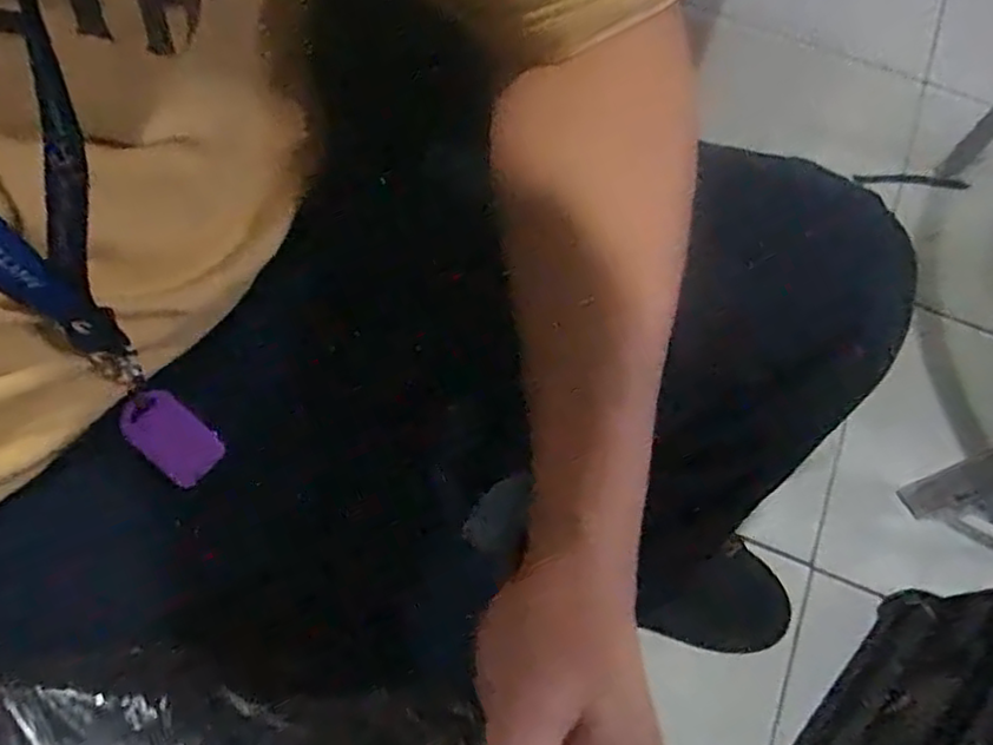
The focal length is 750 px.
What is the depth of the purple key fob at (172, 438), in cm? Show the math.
Edge pixels: (129, 399), (210, 470)
Real span ≈ 5.1 cm
Span in the image = √((210 - 129)² + (470 - 399)²) = 108 px
Depth = focal length · real span / span in the image = 750 · 5.1 / 108 = 35.4 cm
